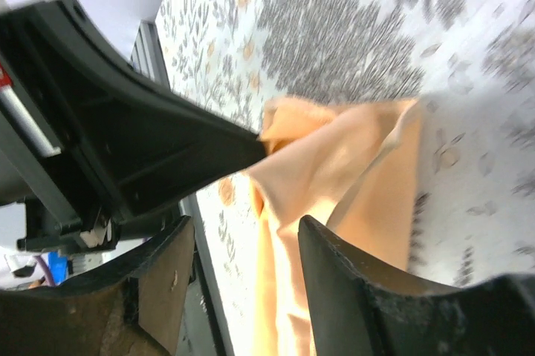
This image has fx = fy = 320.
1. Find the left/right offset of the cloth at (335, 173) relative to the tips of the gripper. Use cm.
4 cm to the right, more or less.
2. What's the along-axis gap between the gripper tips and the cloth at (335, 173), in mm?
Still 22 mm.
